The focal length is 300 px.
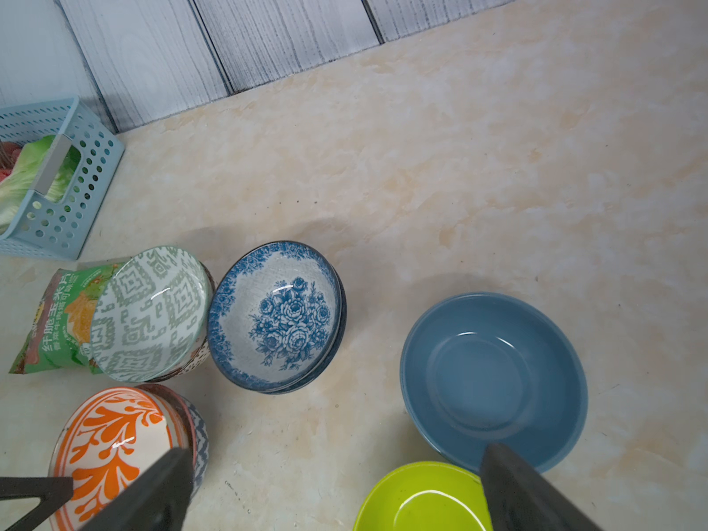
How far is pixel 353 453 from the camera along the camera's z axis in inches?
9.63

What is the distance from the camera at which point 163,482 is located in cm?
7.2

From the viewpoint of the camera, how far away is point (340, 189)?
1.115 feet

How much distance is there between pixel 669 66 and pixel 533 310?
0.918ft

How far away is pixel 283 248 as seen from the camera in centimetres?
25.2

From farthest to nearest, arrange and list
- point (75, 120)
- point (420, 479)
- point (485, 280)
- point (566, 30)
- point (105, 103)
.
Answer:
point (105, 103)
point (75, 120)
point (566, 30)
point (485, 280)
point (420, 479)

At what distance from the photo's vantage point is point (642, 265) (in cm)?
25.4

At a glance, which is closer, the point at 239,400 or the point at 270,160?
the point at 239,400

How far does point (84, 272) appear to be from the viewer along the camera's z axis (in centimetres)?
33.3

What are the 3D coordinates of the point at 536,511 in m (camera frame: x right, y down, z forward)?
(0.041, 0.052, 0.069)

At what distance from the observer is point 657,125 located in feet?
0.957

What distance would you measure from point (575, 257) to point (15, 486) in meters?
0.445

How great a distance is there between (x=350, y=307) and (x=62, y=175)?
16.71 inches

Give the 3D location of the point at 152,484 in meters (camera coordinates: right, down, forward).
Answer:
(-0.051, 0.051, 0.069)

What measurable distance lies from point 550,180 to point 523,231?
5.4cm

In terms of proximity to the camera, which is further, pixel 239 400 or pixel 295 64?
pixel 295 64

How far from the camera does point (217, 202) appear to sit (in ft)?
1.230
